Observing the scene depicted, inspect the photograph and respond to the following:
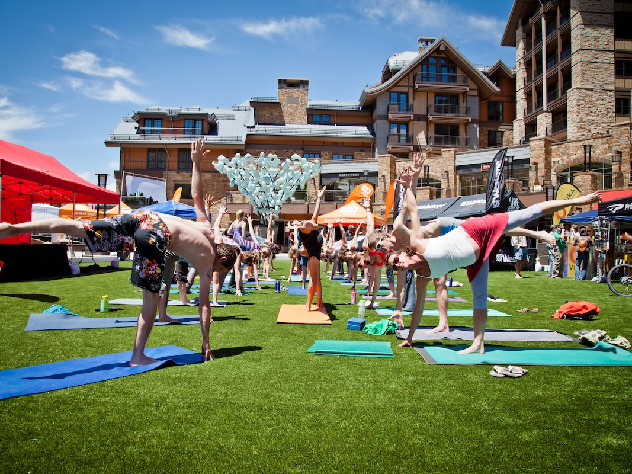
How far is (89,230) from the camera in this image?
4.27 metres

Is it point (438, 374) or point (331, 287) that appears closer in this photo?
point (438, 374)

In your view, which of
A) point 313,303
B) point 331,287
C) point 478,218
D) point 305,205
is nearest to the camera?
point 478,218

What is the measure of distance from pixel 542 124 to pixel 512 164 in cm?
1013

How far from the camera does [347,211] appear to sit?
21.7m

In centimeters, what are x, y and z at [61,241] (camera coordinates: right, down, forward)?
(-1592, 28, 2698)

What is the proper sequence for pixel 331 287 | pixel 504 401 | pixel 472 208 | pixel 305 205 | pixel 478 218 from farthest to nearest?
pixel 305 205
pixel 472 208
pixel 331 287
pixel 478 218
pixel 504 401

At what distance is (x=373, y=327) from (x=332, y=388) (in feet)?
9.11

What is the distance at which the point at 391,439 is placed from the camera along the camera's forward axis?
10.0 ft

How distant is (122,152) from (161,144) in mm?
4382

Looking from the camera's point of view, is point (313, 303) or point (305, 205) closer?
point (313, 303)

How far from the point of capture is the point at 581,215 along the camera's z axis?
19.5m

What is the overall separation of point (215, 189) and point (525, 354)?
4157 cm

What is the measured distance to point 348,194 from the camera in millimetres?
37349

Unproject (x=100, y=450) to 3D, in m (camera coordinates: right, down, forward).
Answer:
(-1.38, 1.37, 2.77)

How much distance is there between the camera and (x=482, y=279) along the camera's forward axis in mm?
5302

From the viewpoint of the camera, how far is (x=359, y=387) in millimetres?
4088

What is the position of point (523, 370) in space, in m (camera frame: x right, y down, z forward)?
(2.15, 1.38, 4.56)

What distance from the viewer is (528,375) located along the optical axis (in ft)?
14.9

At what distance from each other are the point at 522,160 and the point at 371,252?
29927 mm

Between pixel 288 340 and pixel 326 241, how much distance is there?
9653 millimetres

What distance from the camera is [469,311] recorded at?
8991 millimetres

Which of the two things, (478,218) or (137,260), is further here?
(478,218)
